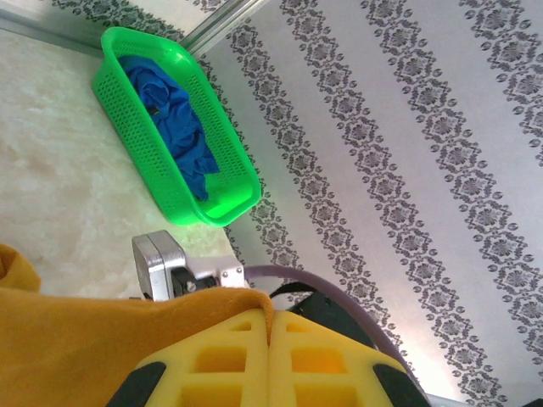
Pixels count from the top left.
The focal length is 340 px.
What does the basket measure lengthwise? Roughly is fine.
~372 mm
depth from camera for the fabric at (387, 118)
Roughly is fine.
~630 mm
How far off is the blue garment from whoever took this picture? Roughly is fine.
~588 mm
